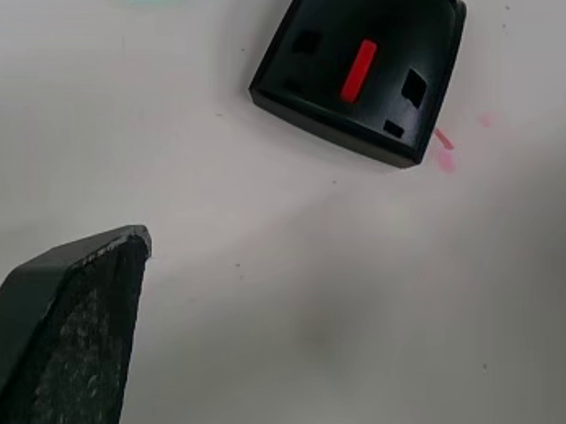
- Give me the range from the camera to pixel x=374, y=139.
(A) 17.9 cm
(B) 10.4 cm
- A
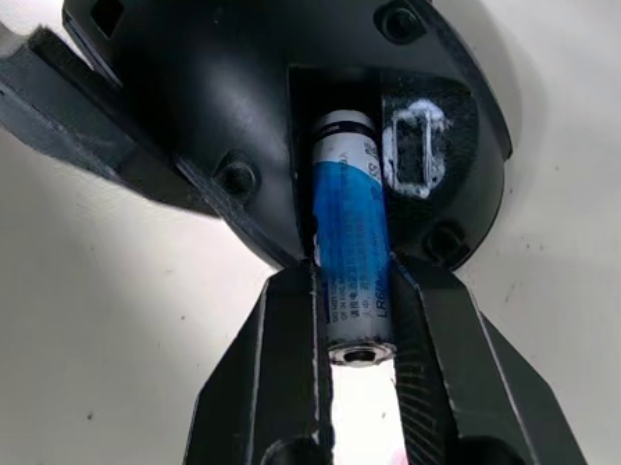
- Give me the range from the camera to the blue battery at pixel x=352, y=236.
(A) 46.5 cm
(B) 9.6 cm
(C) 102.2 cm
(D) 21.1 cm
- B
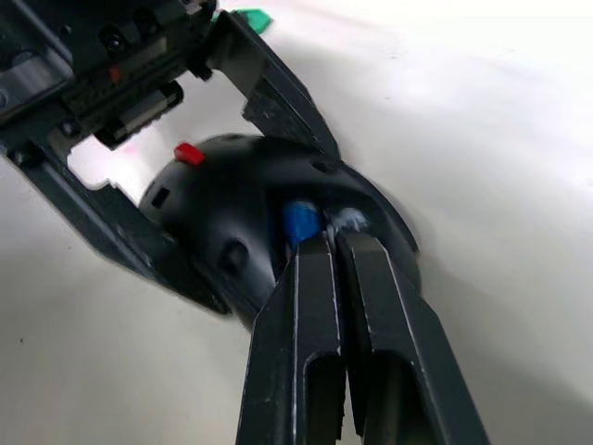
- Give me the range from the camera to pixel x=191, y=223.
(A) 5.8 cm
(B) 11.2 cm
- B
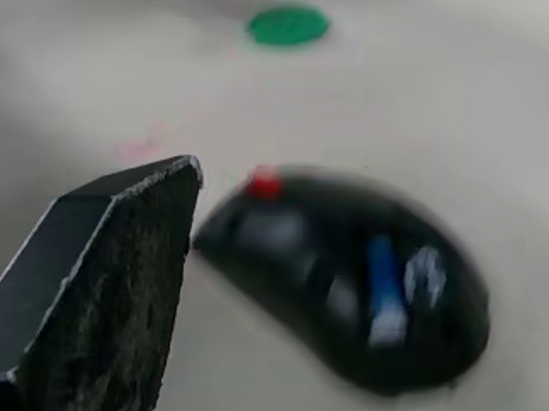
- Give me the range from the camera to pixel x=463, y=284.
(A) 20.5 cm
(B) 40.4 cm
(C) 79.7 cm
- A
